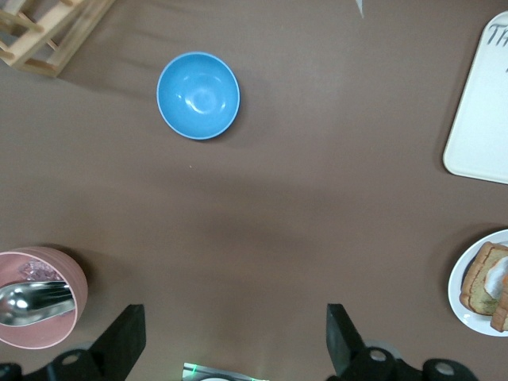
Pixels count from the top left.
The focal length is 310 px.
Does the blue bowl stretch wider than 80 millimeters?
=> Yep.
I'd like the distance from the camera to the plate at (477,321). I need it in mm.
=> Around 584 millimeters.
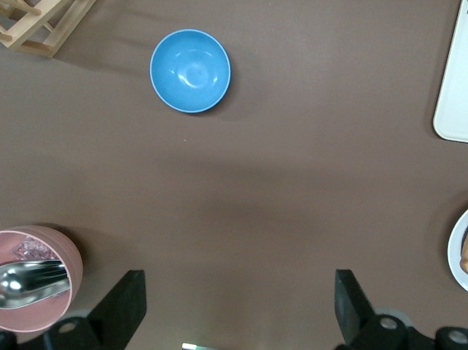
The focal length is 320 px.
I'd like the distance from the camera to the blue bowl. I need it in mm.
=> Around 557 millimeters.
